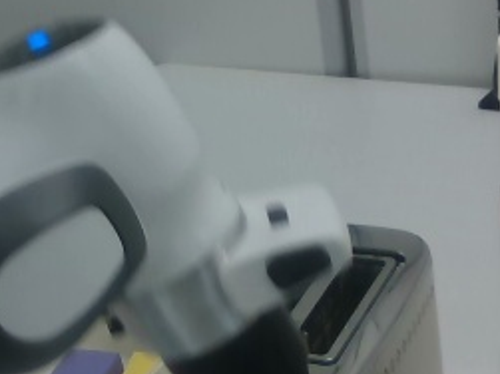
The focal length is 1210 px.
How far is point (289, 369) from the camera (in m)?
0.65
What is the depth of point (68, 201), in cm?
54.7
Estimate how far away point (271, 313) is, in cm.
64.4
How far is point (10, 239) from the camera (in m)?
0.54
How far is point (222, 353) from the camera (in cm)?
63.9
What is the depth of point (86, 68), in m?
0.56
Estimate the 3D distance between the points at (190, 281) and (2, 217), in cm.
11.2
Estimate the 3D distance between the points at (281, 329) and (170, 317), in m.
0.07
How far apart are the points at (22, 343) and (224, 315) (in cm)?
11.9
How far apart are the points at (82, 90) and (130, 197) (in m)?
0.06
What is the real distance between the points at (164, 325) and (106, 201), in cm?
9.0
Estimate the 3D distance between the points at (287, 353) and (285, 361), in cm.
0.5
